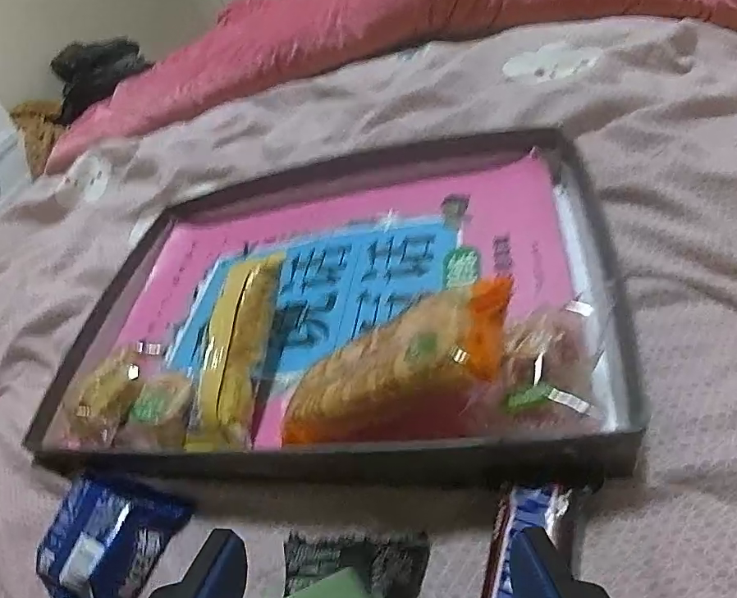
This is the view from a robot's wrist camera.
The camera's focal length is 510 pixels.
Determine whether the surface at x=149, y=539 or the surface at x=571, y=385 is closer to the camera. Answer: The surface at x=571, y=385.
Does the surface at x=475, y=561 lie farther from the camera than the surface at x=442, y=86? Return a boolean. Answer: False
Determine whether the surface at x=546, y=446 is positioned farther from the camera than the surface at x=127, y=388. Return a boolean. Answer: False
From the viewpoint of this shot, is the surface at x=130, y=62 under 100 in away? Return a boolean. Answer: True
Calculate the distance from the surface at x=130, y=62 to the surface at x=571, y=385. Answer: 93.6 in.
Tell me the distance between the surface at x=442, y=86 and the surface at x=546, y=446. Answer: 14.0 in.
